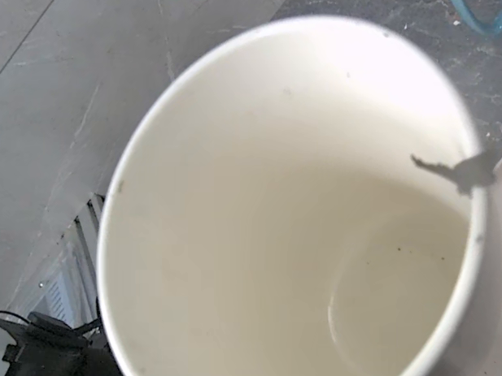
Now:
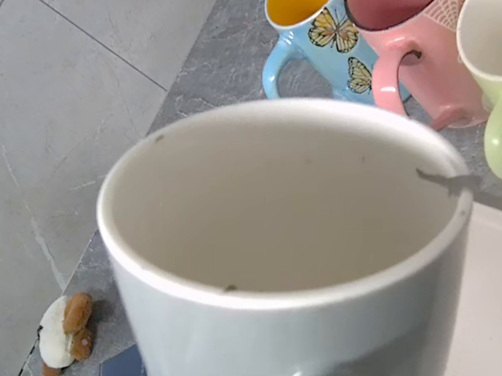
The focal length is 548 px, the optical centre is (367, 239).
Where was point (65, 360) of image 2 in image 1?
hidden
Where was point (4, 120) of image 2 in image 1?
out of view
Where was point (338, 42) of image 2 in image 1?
out of view
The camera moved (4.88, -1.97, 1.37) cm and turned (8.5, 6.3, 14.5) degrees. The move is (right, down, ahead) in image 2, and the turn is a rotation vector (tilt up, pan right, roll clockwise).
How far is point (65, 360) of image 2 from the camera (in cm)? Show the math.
Same point in image 1: hidden, so can't triangulate
Estimated depth ≈ 57.8 cm
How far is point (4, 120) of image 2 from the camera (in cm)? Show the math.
Same point in image 1: out of view, so can't triangulate
Estimated depth ≈ 64.4 cm
